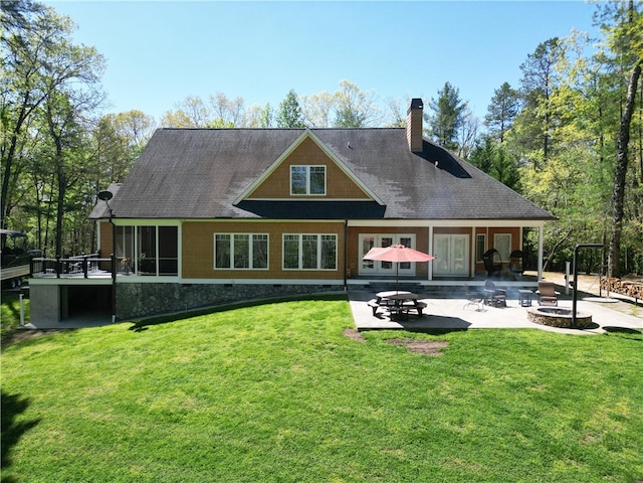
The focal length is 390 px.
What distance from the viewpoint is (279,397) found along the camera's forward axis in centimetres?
737

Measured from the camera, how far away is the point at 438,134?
39719mm

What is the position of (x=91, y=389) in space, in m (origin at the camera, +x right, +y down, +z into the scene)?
(-4.94, 3.19, 8.45)

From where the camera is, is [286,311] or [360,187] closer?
[286,311]

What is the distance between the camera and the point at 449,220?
53.6 ft

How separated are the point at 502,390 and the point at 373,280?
9.31m

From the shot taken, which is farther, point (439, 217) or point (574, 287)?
point (439, 217)

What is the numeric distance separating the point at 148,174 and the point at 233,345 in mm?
12629

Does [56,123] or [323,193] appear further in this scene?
[56,123]

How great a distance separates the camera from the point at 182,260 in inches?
657

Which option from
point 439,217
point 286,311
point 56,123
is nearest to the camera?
point 286,311

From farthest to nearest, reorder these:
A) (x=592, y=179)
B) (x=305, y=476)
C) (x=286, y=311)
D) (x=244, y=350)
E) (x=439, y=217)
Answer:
(x=592, y=179)
(x=439, y=217)
(x=286, y=311)
(x=244, y=350)
(x=305, y=476)

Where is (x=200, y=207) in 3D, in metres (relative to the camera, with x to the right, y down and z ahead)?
(-5.26, -1.46, 17.05)

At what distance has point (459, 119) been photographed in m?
39.8

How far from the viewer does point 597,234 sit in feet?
73.2

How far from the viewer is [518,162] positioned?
36.1 metres

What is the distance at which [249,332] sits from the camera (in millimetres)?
10969

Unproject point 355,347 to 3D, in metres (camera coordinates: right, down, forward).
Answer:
(0.80, 2.52, 9.32)

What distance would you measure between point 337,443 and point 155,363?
5403mm

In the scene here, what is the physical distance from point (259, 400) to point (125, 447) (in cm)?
227

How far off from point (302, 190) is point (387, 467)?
42.7ft

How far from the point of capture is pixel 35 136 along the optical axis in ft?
98.3

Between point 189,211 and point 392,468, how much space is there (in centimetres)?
1381
